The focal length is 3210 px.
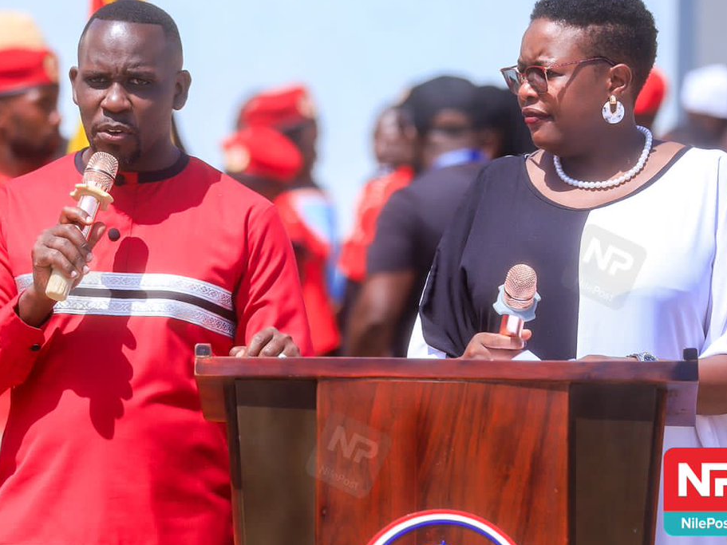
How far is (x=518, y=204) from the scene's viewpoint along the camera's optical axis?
22.0 feet

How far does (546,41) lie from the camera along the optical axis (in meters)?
6.59

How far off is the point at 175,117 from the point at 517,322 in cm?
377

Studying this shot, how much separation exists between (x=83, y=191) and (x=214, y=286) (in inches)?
22.1

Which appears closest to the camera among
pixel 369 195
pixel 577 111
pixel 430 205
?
pixel 577 111

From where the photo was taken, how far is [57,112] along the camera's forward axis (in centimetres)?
1075

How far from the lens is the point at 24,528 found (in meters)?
6.55

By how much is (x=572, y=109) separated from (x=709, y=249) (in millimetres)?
452

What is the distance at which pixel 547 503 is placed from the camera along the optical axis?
5.37 m

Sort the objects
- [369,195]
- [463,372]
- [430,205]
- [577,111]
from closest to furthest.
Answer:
1. [463,372]
2. [577,111]
3. [430,205]
4. [369,195]

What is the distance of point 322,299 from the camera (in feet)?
44.5

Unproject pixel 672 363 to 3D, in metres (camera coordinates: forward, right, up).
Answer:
(5.16, 0.50, -0.15)

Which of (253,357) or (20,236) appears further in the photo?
(20,236)

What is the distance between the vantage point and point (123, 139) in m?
6.78

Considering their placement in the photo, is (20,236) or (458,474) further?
(20,236)

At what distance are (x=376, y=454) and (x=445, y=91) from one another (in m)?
6.38

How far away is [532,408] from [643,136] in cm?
149

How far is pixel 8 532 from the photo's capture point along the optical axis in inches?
259

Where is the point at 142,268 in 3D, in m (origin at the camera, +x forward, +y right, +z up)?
(6.67, -0.46, 0.01)

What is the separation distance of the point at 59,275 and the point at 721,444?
4.43ft

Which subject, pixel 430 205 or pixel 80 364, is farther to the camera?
pixel 430 205

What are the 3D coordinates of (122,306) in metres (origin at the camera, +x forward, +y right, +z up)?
(6.64, -0.50, -0.07)

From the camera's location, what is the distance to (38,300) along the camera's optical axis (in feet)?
20.9
